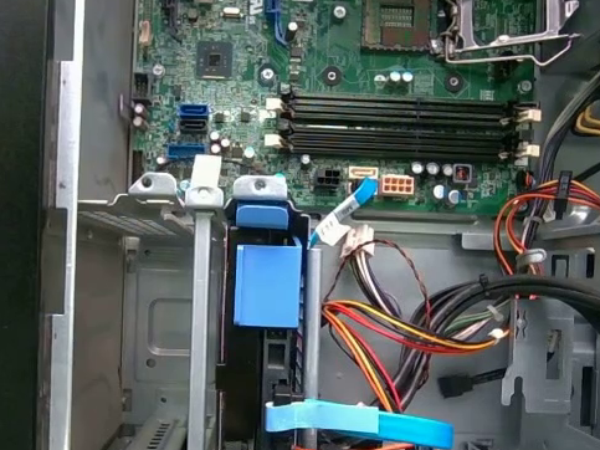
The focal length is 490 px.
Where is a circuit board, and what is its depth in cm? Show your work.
Pixel: (359, 39)
Endpoints: (135, 84), (533, 95)
Size in pixels = √((533 - 135)² + (95 - 84)²) = 398 px
Real size ≈ 24.1 cm
Distance from the camera = focal length × real size / size in pixels = 490 × 24.1 / 398 = 29.7 cm
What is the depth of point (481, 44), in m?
0.295
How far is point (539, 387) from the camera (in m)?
0.257
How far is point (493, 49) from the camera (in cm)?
29.0
